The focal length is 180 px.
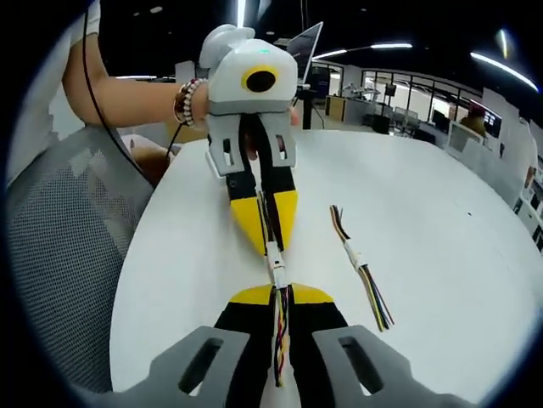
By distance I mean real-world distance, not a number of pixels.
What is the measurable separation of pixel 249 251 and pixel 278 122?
0.129 meters

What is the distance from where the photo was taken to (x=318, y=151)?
0.393 metres

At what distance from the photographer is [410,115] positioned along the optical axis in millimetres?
3393

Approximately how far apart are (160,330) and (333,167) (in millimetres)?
356

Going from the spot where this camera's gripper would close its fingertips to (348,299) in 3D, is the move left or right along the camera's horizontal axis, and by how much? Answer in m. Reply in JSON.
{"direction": "right", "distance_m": 0.048}

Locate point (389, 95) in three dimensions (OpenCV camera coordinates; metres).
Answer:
(2.780, -2.767, 3.197)

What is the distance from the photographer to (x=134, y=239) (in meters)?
0.175

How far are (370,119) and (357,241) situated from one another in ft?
16.744

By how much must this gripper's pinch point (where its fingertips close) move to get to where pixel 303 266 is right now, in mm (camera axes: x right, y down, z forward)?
(12, 0, 32)

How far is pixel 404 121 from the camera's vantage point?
11.682 feet

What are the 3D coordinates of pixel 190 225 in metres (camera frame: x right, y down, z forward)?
(-0.107, 0.023, 0.199)

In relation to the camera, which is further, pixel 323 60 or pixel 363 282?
pixel 323 60

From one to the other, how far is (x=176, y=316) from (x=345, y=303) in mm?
144

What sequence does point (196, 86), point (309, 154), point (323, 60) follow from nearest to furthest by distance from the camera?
point (196, 86) < point (309, 154) < point (323, 60)

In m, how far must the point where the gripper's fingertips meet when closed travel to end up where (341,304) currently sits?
0.049

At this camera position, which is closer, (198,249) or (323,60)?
(198,249)

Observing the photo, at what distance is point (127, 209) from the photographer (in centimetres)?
21.0

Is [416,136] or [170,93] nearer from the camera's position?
[170,93]

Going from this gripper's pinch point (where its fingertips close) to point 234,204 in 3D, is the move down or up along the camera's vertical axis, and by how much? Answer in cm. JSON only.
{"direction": "up", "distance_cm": 5.7}

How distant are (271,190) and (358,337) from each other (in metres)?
0.121

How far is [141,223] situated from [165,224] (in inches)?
1.80

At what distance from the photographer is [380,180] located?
0.967 feet

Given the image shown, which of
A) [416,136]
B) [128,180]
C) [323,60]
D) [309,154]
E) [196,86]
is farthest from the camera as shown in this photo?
[323,60]

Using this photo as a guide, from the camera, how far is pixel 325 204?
0.773 ft

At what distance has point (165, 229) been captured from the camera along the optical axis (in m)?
0.192

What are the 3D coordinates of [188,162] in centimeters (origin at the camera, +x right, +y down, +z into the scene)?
(-19.6, -9.6, 35.0)

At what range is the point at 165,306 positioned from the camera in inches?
4.63
